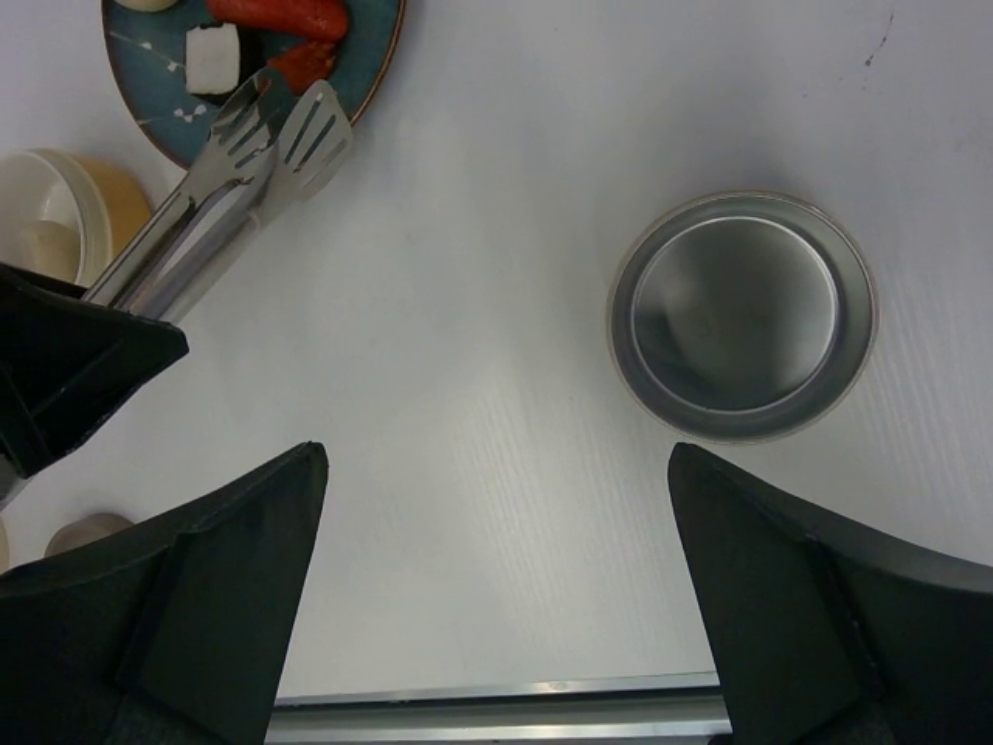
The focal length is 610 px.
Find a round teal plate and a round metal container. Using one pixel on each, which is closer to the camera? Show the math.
Round teal plate: pixel (146, 42), depth ≈ 38.4 cm
Round metal container: pixel (742, 301), depth ≈ 30.6 cm
Depths: 30.6 < 38.4
Answer: round metal container
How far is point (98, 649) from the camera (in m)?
0.067
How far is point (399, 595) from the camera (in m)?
0.402
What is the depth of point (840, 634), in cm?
7.6
